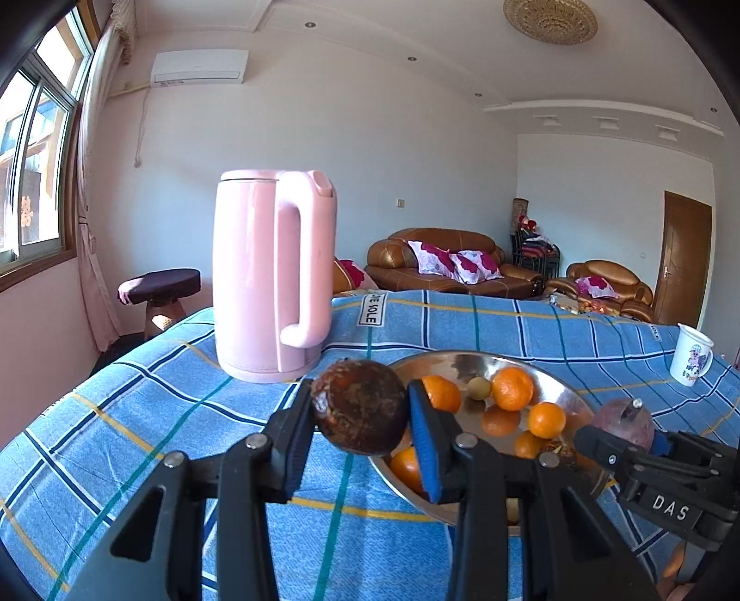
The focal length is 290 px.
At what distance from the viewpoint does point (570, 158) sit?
297.5 cm

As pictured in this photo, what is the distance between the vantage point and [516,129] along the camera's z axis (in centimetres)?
342.0

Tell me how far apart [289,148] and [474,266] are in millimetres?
2090

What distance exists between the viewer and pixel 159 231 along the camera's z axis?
1719mm

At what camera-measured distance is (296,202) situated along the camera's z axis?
0.725ft

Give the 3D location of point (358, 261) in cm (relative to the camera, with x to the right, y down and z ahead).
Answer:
(-3.4, -53.9, 277.2)

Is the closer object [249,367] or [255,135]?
[249,367]

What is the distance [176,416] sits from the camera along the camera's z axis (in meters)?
0.207

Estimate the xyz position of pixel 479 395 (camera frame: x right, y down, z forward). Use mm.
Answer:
(126, 85, 278)

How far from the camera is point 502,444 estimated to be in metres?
0.218

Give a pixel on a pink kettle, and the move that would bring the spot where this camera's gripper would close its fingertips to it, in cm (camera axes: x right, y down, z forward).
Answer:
(273, 273), offset (-8.6, -7.6, 13.3)

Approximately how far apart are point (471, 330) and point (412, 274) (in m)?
2.011

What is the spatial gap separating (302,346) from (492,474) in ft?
0.707

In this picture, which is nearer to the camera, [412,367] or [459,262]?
[412,367]

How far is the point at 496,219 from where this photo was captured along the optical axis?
376.3 cm

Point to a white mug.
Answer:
[691,353]

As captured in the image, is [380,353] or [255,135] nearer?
[380,353]

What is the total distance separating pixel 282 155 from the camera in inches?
81.03

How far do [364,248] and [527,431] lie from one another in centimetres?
265.2
